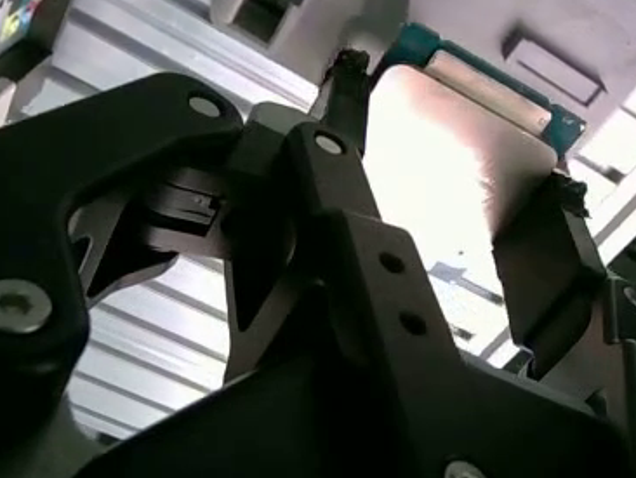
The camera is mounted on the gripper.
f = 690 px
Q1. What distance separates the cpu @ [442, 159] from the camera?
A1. Close to 15.0 cm.

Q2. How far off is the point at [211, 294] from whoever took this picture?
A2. 49.7 cm.

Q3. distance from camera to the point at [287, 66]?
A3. Estimated at 38.2 cm.

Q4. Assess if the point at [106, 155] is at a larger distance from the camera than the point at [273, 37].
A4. nope

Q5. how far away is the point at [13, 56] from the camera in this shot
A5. I'd estimate 36.2 cm.

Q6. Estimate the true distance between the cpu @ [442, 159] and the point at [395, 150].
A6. I get 1.1 cm.

